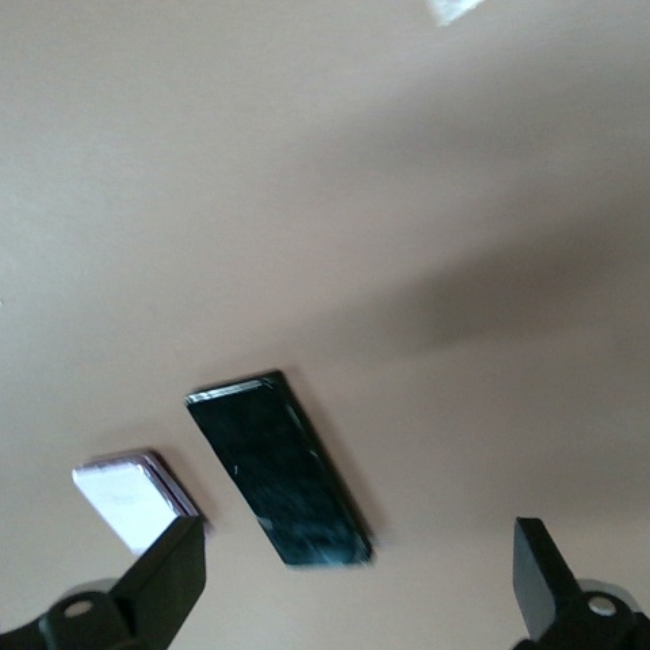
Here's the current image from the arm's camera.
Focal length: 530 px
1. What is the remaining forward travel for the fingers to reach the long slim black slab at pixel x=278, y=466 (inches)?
Around 6.7 inches forward.
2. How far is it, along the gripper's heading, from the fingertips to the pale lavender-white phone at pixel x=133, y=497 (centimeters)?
21.1 centimeters.
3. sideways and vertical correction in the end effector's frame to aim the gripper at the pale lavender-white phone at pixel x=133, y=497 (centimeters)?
Move the gripper 18.0 centimeters left and 7.9 centimeters down.
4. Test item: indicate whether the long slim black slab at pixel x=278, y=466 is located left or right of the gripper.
Easy: left.
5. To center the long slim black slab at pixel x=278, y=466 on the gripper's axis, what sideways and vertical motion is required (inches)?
In the gripper's own frame, pointing the fingers straight at the long slim black slab at pixel x=278, y=466 calls for a shift of 2.5 inches left and 1.6 inches down.
